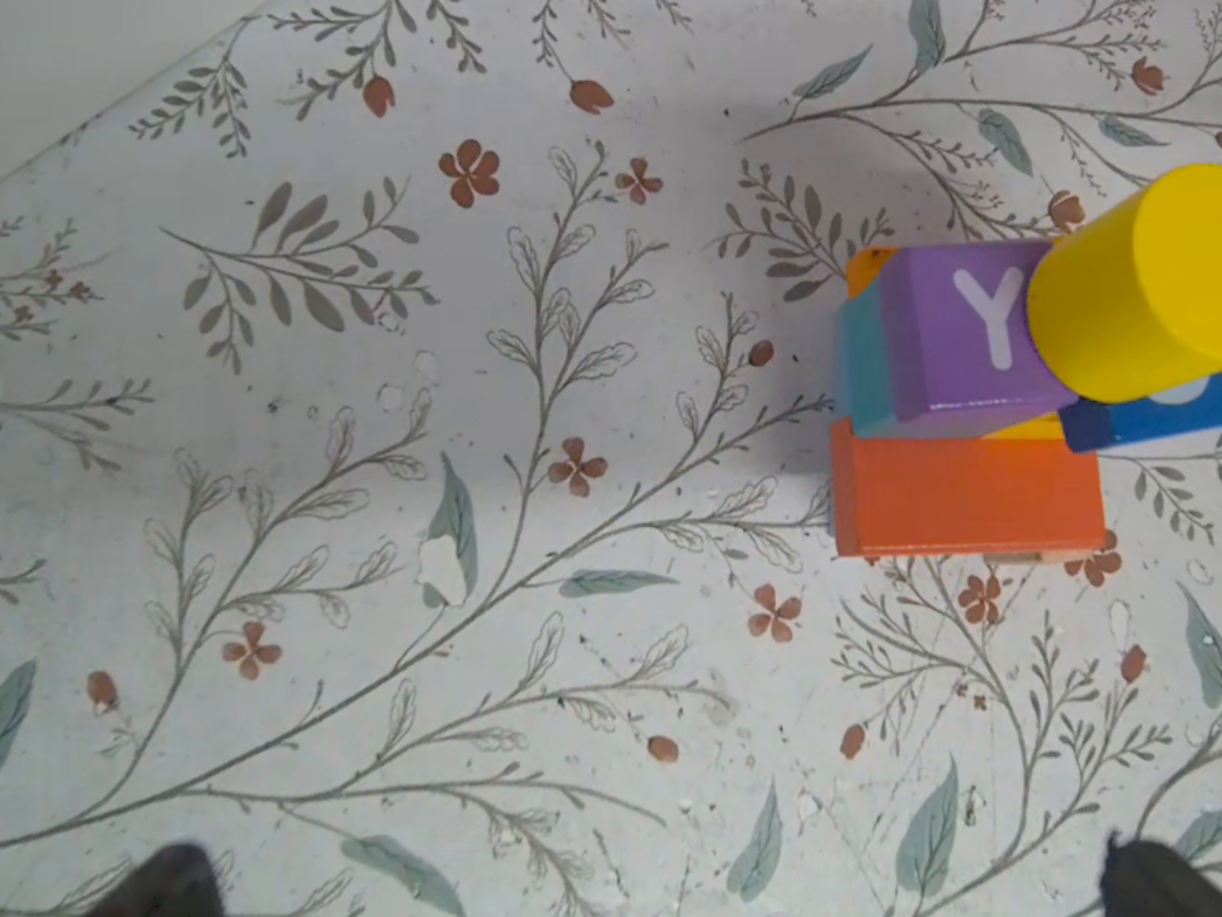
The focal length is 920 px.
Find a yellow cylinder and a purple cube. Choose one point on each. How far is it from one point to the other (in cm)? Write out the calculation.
Yellow cylinder: at (1165, 292), depth: about 13.8 cm
Purple cube: at (973, 377), depth: about 16.5 cm
Gap across the image: about 2.4 cm
Depth gap = 16.5 - 13.8 = 2.7 cm
Straight-line distance = sqrt(gap across the image^2 + depth gap^2) = sqrt(2.4^2 + 2.7^2) = 3.6 cm
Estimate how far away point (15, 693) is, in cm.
21.0
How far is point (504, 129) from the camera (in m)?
0.252
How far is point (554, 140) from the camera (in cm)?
25.3
